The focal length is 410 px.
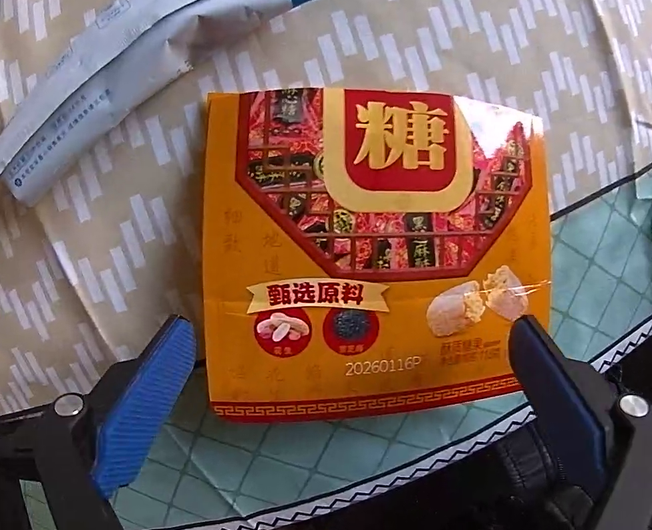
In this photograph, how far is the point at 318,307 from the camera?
0.387 ft

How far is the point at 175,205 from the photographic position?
12.4 cm

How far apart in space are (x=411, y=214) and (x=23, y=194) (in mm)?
119

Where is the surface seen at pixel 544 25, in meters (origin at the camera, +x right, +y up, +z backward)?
(0.085, 0.091, -0.123)

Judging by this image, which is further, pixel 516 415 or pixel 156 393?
pixel 516 415

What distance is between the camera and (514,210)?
12.2cm

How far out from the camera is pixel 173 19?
0.300 ft

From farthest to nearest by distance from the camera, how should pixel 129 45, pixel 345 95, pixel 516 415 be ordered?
pixel 516 415 > pixel 345 95 > pixel 129 45

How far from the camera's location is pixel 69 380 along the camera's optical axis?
13.6 cm

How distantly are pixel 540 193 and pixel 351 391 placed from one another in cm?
9.0

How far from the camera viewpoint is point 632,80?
134mm

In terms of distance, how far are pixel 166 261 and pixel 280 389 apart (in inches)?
2.15

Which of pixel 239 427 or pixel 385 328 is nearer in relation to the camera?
pixel 385 328

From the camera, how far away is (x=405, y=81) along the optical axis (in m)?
0.123

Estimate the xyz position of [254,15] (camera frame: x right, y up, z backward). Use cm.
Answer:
(-2.2, 7.0, -10.0)

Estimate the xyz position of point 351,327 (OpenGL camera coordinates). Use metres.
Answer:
(0.007, -0.018, -0.120)

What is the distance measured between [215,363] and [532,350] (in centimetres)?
8.8

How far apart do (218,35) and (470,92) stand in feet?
0.282

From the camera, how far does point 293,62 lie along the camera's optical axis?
0.384 ft

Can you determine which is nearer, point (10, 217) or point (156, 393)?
point (156, 393)

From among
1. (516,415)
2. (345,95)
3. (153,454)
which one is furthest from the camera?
(516,415)

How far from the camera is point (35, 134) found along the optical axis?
0.303 ft

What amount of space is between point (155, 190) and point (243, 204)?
0.108 feet
